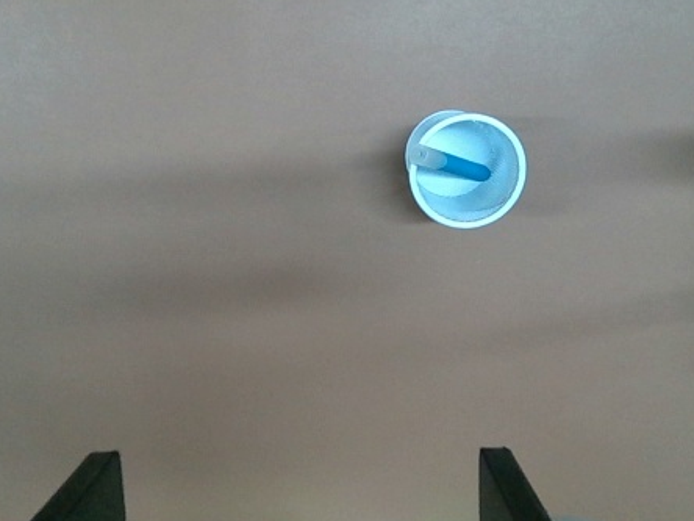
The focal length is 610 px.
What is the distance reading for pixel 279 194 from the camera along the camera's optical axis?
58.0cm

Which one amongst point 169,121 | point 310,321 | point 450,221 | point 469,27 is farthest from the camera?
point 310,321

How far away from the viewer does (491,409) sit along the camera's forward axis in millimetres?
636

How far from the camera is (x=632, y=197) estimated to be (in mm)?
566

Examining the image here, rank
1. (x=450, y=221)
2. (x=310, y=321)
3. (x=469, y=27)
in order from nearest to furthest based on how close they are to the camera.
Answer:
(x=450, y=221), (x=469, y=27), (x=310, y=321)

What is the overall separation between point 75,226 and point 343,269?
27.0cm

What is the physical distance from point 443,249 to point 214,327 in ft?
0.802

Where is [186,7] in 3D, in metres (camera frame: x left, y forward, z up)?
(0.144, 0.532, 0.228)

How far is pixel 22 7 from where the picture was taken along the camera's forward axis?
0.538m

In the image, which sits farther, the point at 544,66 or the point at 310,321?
the point at 310,321

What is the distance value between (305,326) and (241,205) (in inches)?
5.44

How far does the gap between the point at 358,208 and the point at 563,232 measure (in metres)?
0.197

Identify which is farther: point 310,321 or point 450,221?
point 310,321

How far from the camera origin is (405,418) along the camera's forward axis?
2.113 feet

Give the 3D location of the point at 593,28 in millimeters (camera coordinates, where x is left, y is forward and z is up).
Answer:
(-216, 524, 204)

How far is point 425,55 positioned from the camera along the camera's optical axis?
0.537 metres

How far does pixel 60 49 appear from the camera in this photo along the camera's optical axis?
21.56 inches

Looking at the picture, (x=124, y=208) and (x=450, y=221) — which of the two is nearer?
(x=450, y=221)

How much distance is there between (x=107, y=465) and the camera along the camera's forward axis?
14.2 centimetres

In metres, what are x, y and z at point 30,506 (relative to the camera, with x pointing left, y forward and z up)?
(0.366, 0.699, -0.283)

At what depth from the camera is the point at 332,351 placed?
0.625 m

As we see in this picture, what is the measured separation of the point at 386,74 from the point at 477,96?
0.085 m

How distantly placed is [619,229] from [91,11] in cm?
53.1
